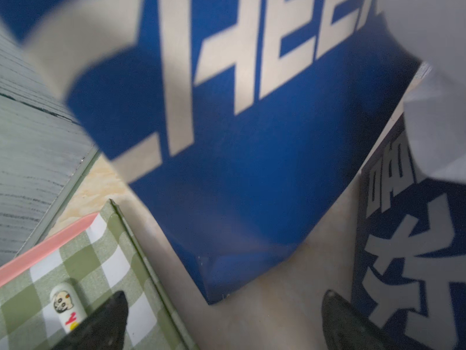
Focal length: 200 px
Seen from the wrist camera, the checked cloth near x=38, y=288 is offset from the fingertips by six inches left.
